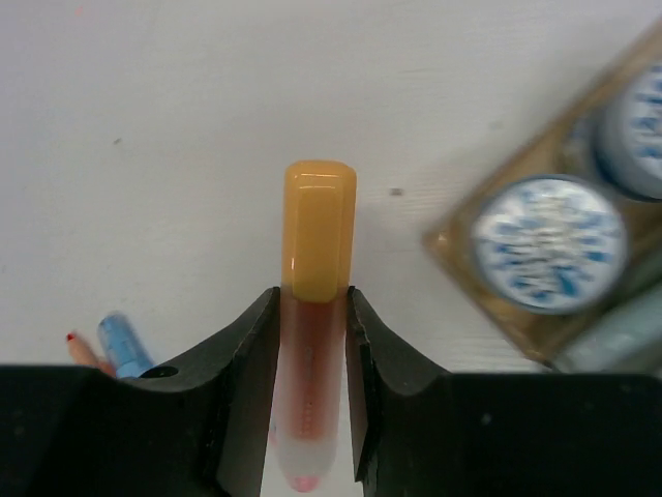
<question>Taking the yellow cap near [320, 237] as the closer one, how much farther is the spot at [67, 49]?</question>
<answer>The spot at [67, 49] is 17.3 cm farther back.</answer>
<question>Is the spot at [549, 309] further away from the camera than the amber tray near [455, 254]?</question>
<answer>no</answer>
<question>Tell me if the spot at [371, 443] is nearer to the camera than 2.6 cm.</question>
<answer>no</answer>
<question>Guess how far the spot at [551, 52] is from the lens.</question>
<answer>The camera is 24.7 cm from the spot at [551, 52].</answer>
